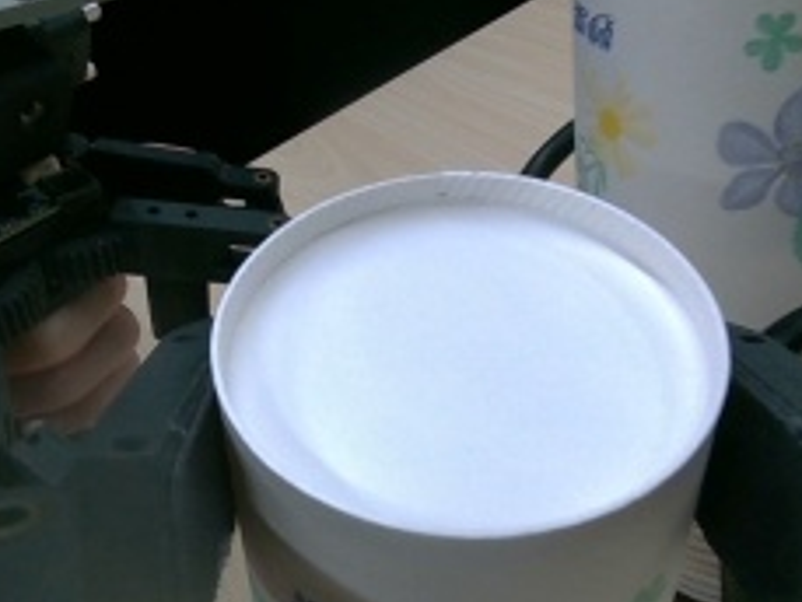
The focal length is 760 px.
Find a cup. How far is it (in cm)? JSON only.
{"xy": [471, 330], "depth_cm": 8.3}
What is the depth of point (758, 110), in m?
0.118
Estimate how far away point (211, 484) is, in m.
0.078
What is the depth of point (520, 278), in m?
0.087
